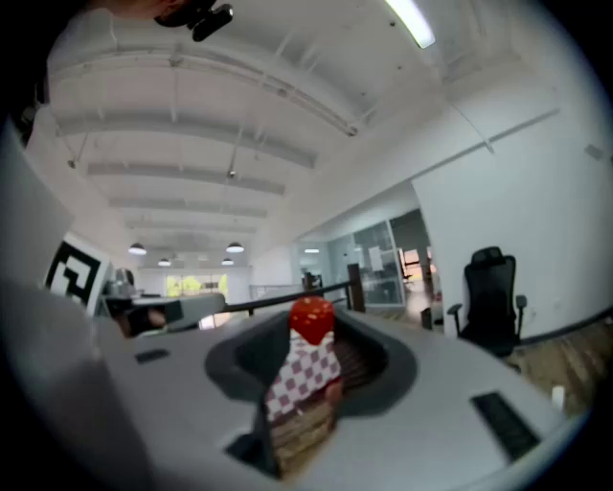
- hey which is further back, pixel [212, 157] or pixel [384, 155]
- pixel [212, 157]
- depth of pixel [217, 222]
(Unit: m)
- 4.65 metres
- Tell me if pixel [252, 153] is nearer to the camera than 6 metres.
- yep
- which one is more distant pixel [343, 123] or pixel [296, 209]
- pixel [296, 209]
